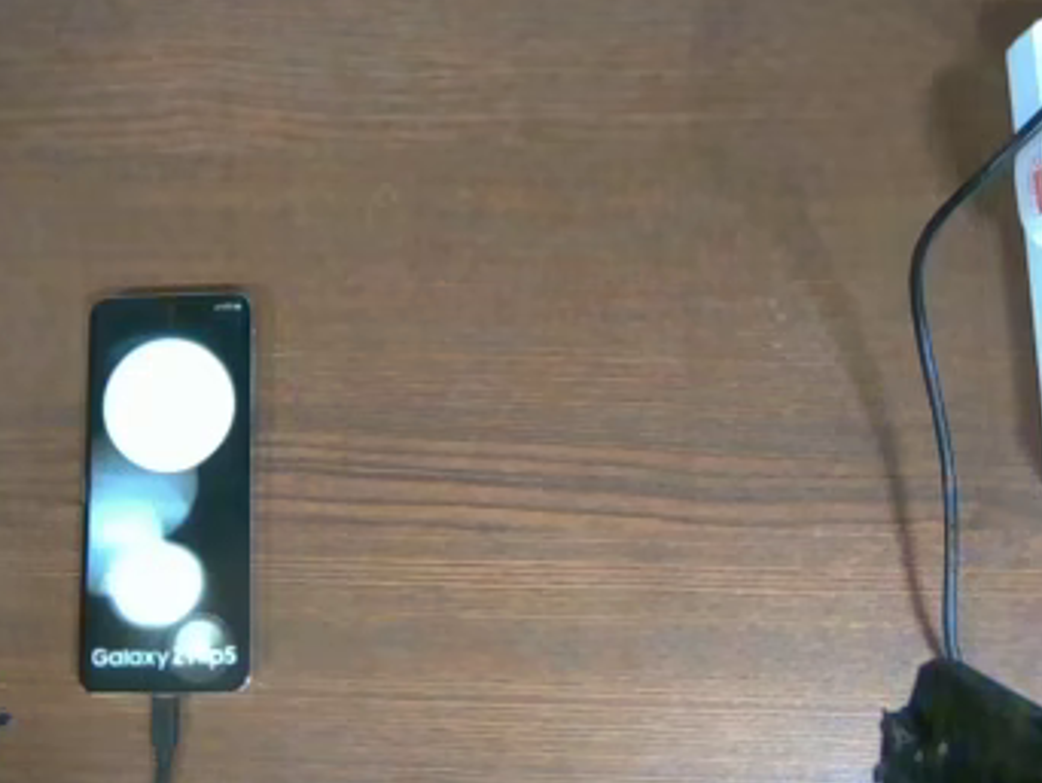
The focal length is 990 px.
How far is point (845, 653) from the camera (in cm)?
39.8
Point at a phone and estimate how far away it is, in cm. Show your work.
Pixel: (172, 370)
Endpoints: (165, 691), (170, 294)
Apparent span = sqrt((170 - 165)^2 + (691 - 294)^2) = 397 px
Real span ≈ 16.5 cm
Distance = focal length * real span / apparent span = 990 * 16.5 / 397 = 41.1 cm
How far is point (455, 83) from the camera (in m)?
0.455
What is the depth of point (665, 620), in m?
0.403
